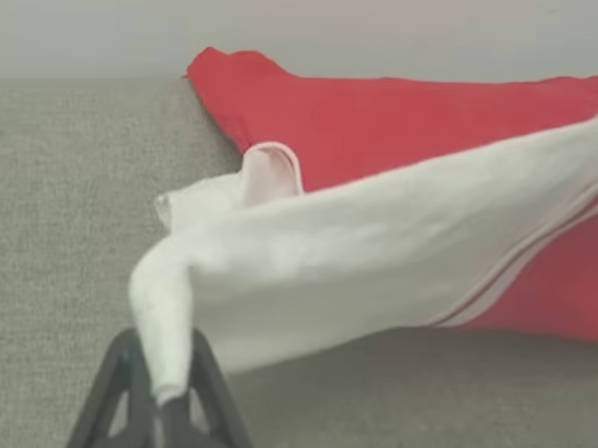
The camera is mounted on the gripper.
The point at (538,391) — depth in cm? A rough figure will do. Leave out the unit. 24
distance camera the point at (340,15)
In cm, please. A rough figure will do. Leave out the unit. 58
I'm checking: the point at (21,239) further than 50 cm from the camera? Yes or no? no
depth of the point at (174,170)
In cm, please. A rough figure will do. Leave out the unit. 31
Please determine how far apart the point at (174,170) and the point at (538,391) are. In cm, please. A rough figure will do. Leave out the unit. 17
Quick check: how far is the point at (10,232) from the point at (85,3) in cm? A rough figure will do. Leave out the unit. 32
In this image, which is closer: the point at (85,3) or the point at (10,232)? point at (10,232)
